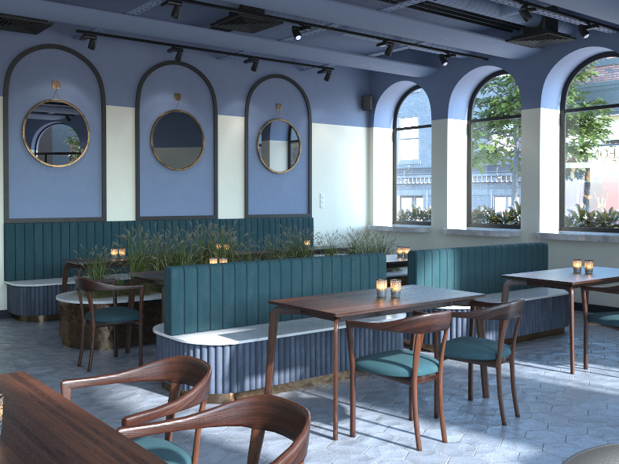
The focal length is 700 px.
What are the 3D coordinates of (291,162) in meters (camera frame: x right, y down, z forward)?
(-0.29, -1.10, 11.01)

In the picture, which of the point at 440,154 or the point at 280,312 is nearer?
the point at 280,312

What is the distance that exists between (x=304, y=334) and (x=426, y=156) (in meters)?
7.07

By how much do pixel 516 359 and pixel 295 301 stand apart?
2679mm

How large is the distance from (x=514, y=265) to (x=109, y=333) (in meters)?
4.30

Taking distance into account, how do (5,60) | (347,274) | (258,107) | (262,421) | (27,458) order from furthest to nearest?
1. (258,107)
2. (5,60)
3. (347,274)
4. (262,421)
5. (27,458)

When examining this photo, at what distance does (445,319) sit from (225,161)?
666cm

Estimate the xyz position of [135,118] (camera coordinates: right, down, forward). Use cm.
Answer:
(-235, -154, 930)

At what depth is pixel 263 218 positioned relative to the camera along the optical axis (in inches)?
419

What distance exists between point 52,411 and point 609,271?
5834mm

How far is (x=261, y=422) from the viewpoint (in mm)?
2326

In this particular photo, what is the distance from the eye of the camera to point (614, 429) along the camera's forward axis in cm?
446

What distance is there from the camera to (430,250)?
681 centimetres

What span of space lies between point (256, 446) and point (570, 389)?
3792 mm

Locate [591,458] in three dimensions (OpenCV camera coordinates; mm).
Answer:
(666, 535, 1692)

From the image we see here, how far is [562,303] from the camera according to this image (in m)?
7.50

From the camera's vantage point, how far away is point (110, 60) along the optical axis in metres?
9.05

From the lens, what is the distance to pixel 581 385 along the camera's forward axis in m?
5.49

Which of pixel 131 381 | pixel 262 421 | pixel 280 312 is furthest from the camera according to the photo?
pixel 280 312

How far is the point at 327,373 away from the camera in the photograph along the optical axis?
5.44 meters

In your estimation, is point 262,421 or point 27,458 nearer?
point 27,458

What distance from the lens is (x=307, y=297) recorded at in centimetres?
490
